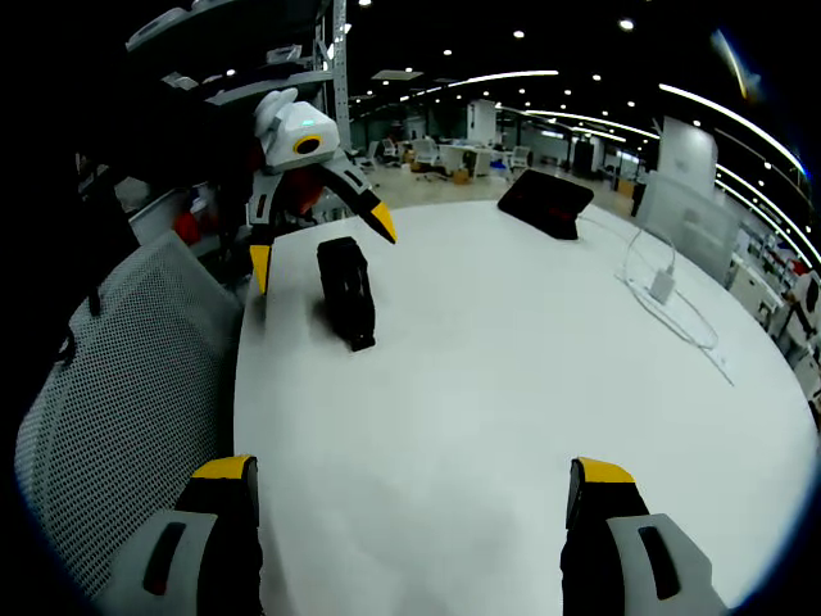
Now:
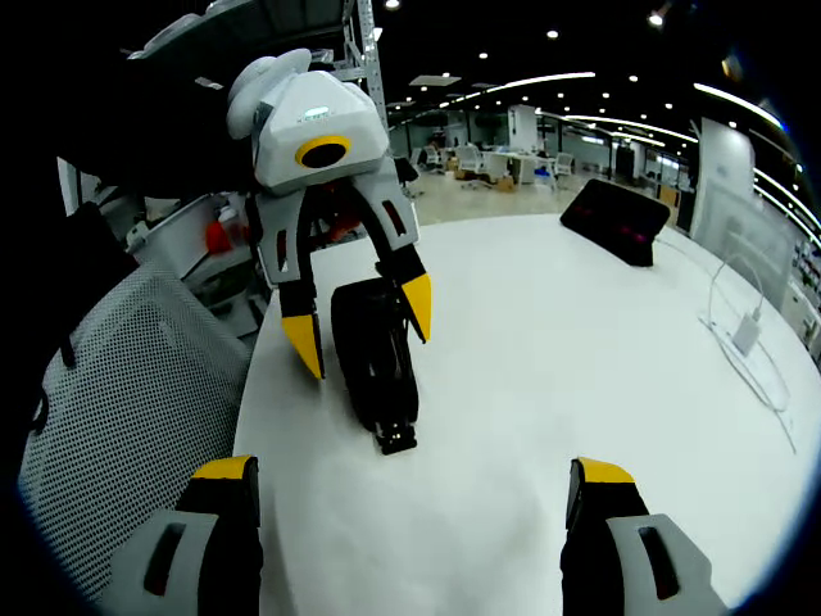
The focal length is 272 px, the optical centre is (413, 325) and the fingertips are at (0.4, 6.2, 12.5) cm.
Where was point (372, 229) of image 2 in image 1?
[339, 187]
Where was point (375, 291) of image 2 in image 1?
[345, 242]
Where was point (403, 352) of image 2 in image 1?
[365, 280]
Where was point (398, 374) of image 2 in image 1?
[362, 293]
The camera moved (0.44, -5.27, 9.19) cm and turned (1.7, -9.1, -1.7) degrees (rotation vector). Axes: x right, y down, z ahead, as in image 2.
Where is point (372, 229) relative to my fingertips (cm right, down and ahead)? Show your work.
Match in image 1: (339, 187)
Lens distortion: too large to triangulate
Depth ≈ 17.4 cm
Right of the camera ≈ -2.8 cm
Down from the camera ≈ -6.5 cm
From the fingertips = (right, down, depth) - fingertips = (-2.8, -6.5, 17.4) - (0.4, 6.2, 12.5) = (-3.2, -12.7, 4.9) cm
Between the fingers? no
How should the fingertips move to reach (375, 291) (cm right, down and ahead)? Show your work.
Match in image 1: (345, 242)
Lens distortion: too large to triangulate
Depth ≈ 17.0 cm
Right of the camera = (x - centre x) * depth / focal length = (375 - 413) * 17.0 / 272 = -2.4 cm
Down from the camera = (y - centre y) * depth / focal length = (291 - 325) * 17.0 / 272 = -2.1 cm
From the fingertips = (right, down, depth) - fingertips = (-2.4, -2.1, 17.0) - (0.4, 6.2, 12.5) = (-2.8, -8.3, 4.5) cm
Between the fingers? no
